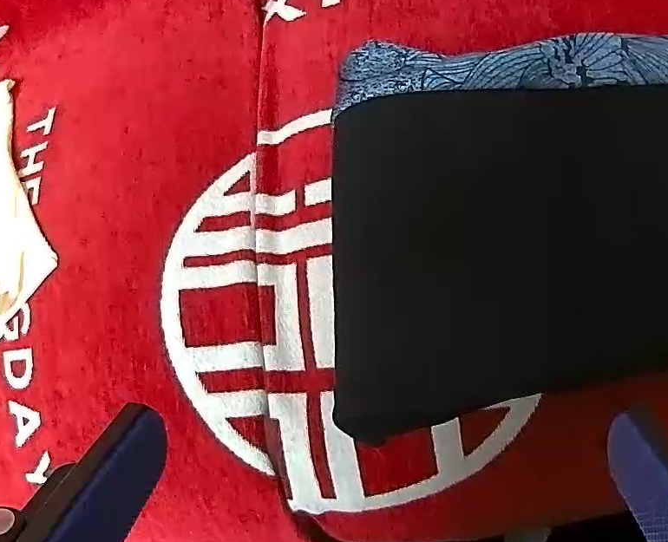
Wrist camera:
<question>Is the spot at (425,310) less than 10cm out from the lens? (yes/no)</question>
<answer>No.</answer>
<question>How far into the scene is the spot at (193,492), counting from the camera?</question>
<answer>It's about 34.5cm away.</answer>
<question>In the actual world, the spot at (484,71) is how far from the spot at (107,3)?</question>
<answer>Straight line: 41.7cm.</answer>
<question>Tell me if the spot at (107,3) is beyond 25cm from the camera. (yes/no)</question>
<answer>Yes.</answer>
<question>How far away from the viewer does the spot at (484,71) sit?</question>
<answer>It's about 26.3cm away.</answer>
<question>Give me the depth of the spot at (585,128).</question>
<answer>About 25.2cm from the camera.</answer>
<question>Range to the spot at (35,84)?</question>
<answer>46.0cm or so.</answer>
